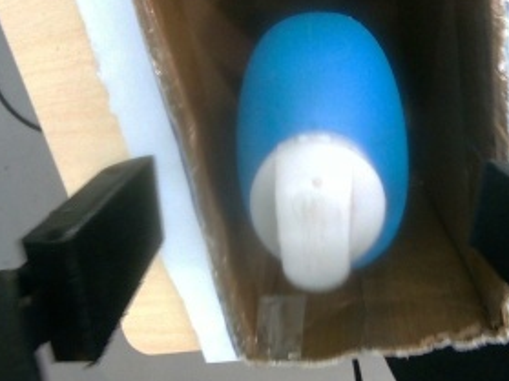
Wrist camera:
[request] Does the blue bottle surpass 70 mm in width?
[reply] No.
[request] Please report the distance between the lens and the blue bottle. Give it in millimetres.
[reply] 103
